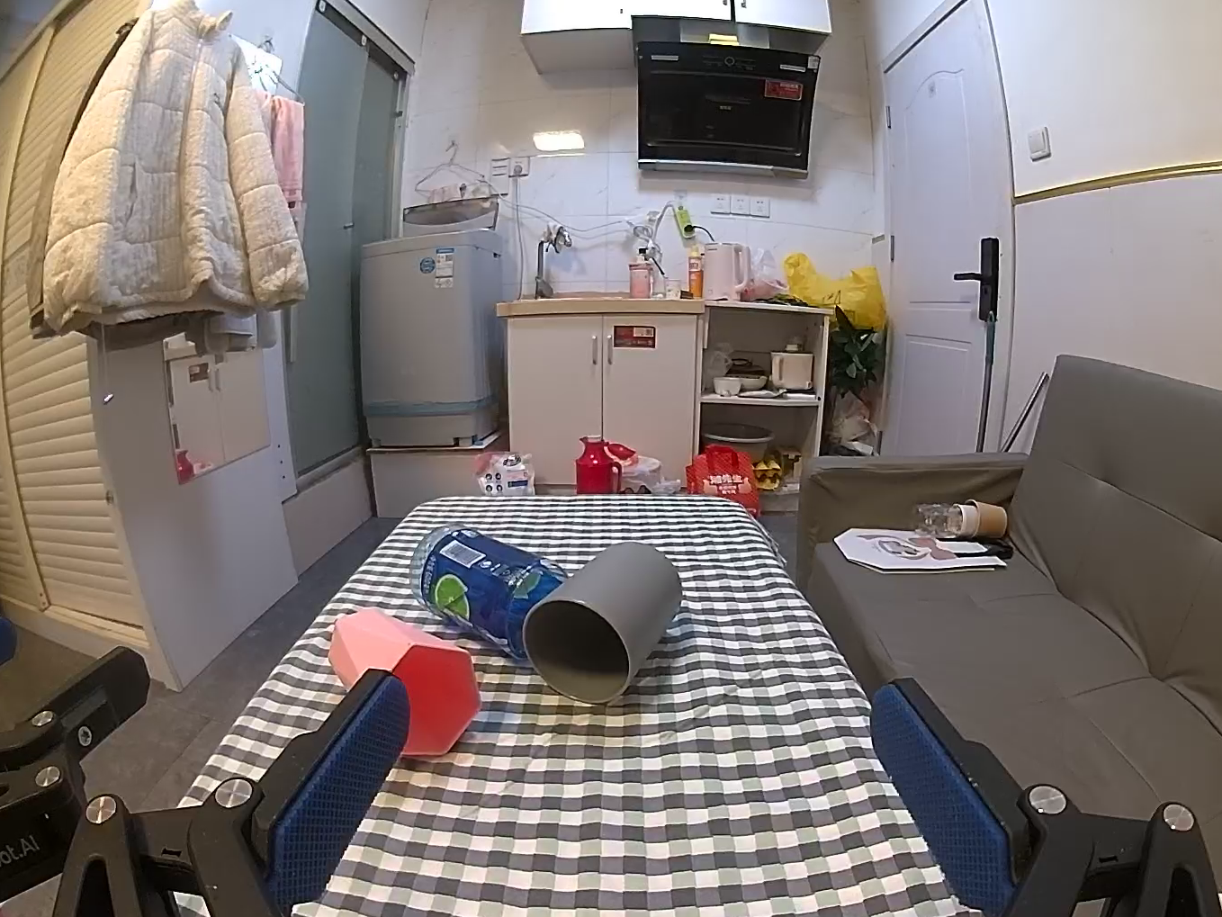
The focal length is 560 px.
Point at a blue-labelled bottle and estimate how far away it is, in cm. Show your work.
Location: (475, 579)
Edge pixels: (460, 626), (500, 542)
Size in the image = sqrt((500 - 460)^2 + (626 - 542)^2) = 93 px
True size: about 6.4 cm
Depth = focal length * true size / size in the image = 560 * 6.4 / 93 = 38.5 cm
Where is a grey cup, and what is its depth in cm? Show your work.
Location: (590, 636)
Edge pixels: (546, 682), (668, 559)
Size in the image = sqrt((668 - 546)^2 + (682 - 559)^2) = 173 px
True size: about 11.3 cm
Depth = focal length * true size / size in the image = 560 * 11.3 / 173 = 36.6 cm
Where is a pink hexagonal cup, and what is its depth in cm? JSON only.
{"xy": [371, 641], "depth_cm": 27.4}
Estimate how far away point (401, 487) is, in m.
2.046
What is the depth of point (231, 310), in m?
0.900
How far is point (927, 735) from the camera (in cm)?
8.2
